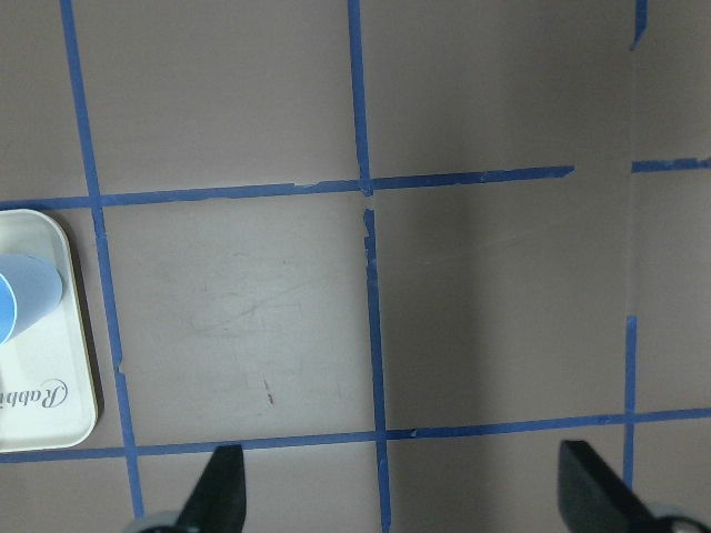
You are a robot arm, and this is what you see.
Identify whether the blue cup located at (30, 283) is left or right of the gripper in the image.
Easy: left.
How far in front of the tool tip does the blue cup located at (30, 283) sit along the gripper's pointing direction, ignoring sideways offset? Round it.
That'd be 26 cm.
